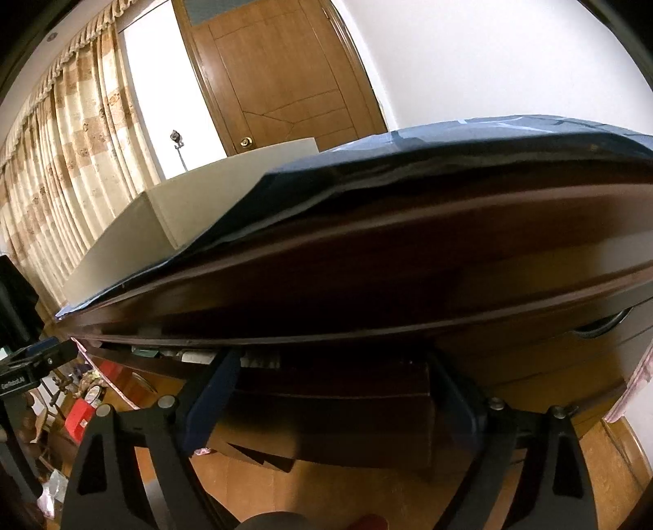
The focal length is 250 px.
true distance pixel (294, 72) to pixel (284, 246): 1533 mm.
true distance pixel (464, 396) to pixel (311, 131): 1467 mm.
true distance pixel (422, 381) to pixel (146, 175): 1611 mm.
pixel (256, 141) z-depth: 1216 mm.
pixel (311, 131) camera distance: 1234 mm.
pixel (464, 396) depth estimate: 70 mm.
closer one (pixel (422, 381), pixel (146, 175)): Pixel (422, 381).
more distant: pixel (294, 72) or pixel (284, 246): Pixel (294, 72).
